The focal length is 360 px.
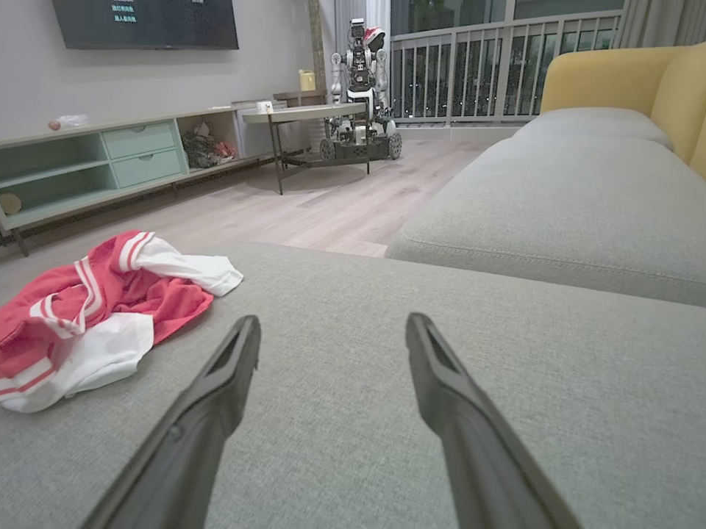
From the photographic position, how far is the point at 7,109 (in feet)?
5.362

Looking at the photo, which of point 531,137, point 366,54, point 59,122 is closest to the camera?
point 531,137

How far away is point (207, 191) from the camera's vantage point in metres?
2.478

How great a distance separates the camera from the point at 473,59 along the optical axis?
3.510m

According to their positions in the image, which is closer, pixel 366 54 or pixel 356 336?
pixel 356 336

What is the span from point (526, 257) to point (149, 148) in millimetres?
2159

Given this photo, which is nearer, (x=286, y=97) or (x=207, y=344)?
(x=207, y=344)

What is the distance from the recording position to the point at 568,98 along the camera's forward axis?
7.673ft

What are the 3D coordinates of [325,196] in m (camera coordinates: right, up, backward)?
(-0.161, 0.396, -2.150)

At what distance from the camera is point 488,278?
0.394 m

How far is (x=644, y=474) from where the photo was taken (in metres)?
0.188

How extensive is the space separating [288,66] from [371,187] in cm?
175.4

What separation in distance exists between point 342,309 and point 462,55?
3932 mm

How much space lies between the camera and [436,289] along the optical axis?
1.227 ft

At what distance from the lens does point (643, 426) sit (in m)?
0.212

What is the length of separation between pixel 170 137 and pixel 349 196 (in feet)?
3.713

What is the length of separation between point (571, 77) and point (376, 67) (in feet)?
4.424

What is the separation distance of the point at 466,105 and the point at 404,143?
70.1cm

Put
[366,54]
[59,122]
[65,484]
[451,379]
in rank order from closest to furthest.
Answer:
[451,379]
[65,484]
[59,122]
[366,54]

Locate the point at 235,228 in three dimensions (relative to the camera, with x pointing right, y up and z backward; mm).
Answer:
(-571, 176, -1757)

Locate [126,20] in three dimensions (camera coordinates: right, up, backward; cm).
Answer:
(-128.5, 139.8, -195.6)

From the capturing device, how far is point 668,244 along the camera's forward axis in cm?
50.7

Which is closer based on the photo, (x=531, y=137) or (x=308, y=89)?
(x=531, y=137)
